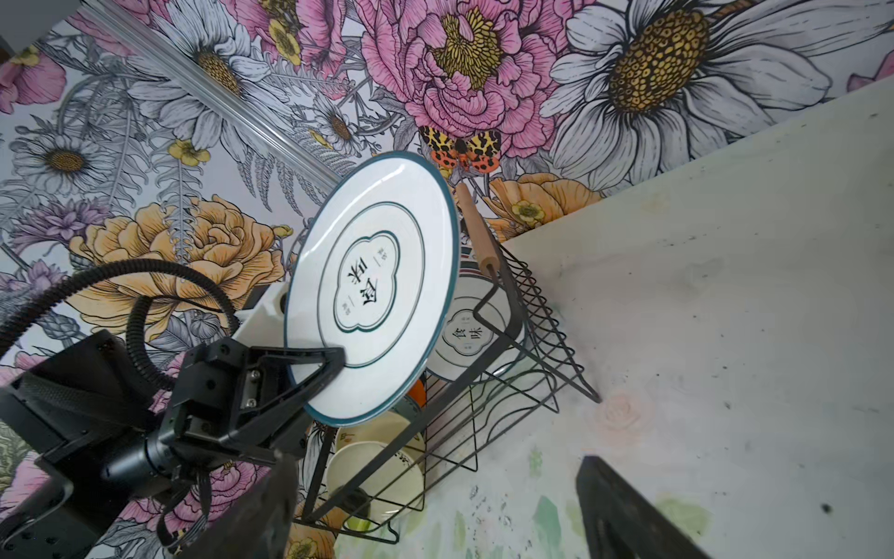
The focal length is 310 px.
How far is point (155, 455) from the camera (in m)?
0.218
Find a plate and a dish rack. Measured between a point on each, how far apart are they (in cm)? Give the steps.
Plate: at (374, 280), depth ≈ 22.8 cm
Dish rack: at (473, 408), depth ≈ 50.6 cm
Offset across the image ≈ 20.8 cm
Depth offset = 50.6 − 22.8 = 27.8 cm
Straight-line distance = √(offset across the image² + depth offset²) = √(20.8² + 27.8²) = 34.7 cm
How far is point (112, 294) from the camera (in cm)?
59.3
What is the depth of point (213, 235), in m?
0.682
